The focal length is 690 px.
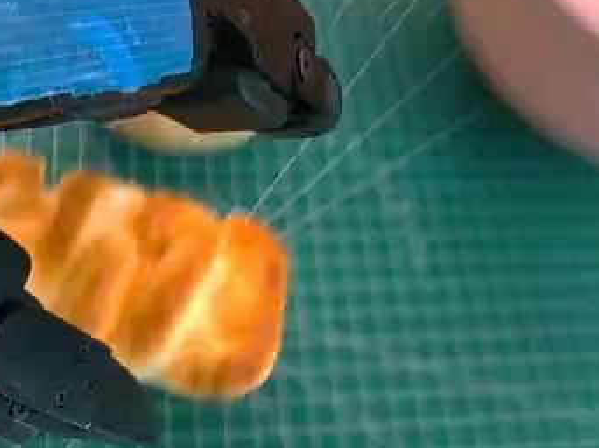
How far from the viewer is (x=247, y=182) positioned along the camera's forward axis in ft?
0.85

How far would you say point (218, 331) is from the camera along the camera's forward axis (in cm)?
19.7

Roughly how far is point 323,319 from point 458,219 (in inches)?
2.72

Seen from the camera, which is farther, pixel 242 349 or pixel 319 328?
pixel 319 328

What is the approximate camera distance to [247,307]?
202 millimetres

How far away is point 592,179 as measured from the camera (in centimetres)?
29.8

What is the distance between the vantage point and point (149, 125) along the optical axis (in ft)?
0.75

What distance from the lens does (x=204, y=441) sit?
225 mm

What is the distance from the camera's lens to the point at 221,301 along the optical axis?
198 mm

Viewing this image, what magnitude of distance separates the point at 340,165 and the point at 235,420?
0.344 feet

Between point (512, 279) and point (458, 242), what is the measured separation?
0.02m

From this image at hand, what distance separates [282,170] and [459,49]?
102 millimetres

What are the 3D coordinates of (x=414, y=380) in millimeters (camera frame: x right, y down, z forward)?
(39, 54, 250)

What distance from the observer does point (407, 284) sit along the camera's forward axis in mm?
262

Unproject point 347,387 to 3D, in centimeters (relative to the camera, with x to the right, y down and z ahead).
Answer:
(1.6, 5.6, 24.3)

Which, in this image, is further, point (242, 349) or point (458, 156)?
point (458, 156)

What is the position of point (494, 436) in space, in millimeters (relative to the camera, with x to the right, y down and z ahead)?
(66, 72, 250)

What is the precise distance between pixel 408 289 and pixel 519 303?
0.139 ft

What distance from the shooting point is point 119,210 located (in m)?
0.19

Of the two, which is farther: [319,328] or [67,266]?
[319,328]

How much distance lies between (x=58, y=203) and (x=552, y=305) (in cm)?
18.6
